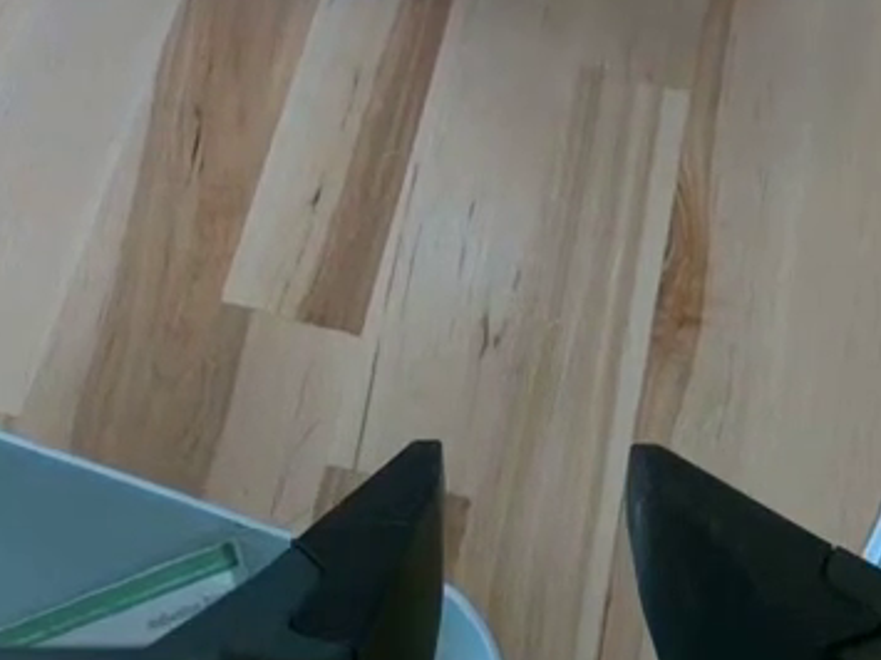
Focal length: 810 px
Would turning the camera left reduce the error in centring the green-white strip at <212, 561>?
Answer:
Yes
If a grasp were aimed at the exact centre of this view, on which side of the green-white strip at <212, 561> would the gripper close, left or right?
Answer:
Right
